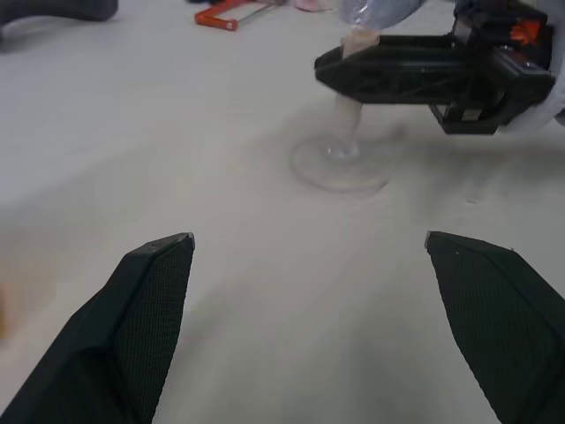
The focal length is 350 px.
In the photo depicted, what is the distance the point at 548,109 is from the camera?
0.163m

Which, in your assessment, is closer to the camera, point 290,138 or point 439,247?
point 439,247

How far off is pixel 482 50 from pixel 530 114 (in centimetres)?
4.0

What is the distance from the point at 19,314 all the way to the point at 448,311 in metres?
0.170

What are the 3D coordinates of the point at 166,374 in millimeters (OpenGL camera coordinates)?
(-26, -35, -77)

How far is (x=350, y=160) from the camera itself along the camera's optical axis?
23.4 cm

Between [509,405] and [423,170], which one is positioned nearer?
[509,405]

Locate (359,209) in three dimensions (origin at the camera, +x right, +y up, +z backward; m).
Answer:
(0.043, 0.002, -0.200)

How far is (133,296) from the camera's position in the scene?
65 mm

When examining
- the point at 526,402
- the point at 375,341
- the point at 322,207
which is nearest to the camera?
the point at 526,402

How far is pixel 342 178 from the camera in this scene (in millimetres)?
220

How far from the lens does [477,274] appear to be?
7.8cm

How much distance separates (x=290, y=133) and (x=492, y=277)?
7.95 inches

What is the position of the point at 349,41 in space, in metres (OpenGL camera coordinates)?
(0.033, 0.086, -0.173)

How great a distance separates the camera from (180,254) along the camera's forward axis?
0.301 ft

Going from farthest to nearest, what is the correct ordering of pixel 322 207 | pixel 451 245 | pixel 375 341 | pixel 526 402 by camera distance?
pixel 322 207, pixel 375 341, pixel 451 245, pixel 526 402

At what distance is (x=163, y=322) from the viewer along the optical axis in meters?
0.077

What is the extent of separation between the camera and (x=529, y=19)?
0.151m

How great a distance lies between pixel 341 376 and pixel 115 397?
8.9 cm

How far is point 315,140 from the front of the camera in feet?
0.825

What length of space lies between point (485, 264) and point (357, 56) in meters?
0.128

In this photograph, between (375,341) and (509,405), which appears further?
(375,341)

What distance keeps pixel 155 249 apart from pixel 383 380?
94mm
